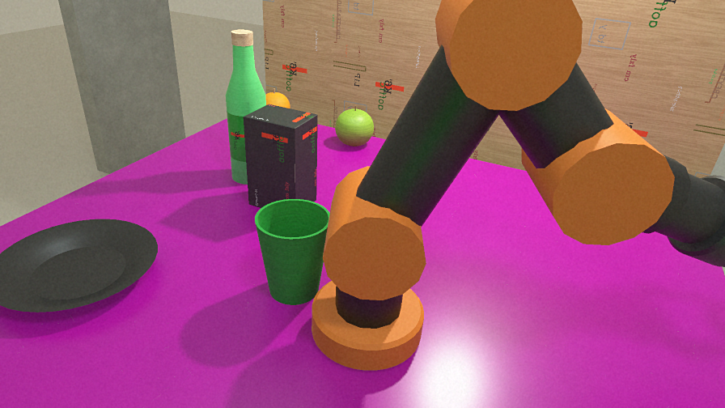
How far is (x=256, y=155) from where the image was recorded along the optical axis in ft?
2.284

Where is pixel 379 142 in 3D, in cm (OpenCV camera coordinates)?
(3.4, -12.3, 98.3)

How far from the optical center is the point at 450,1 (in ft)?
1.228

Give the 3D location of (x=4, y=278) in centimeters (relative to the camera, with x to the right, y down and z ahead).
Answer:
(-39.6, 8.3, 54.9)

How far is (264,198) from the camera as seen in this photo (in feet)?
2.384

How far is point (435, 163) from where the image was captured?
39.7cm

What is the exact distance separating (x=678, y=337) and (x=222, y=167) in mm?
690

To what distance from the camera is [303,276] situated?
53.7 cm

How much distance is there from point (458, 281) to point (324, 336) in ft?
0.677

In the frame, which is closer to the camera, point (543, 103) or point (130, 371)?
point (543, 103)

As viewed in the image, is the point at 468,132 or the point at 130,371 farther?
the point at 130,371

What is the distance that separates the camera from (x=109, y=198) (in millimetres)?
737

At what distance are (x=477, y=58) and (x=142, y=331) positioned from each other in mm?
421

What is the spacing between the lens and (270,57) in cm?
112.9

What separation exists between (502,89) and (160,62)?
2478mm

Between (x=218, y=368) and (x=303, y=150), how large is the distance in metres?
0.317

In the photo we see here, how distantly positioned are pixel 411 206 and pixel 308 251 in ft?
0.483

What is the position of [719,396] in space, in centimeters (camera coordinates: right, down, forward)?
(34.8, 18.7, 48.4)

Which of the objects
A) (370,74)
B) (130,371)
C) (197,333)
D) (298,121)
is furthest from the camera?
(370,74)

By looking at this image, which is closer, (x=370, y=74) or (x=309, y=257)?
(x=309, y=257)

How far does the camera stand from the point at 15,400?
434 mm

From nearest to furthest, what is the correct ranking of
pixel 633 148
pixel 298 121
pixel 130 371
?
1. pixel 633 148
2. pixel 130 371
3. pixel 298 121

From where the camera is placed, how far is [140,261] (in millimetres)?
591
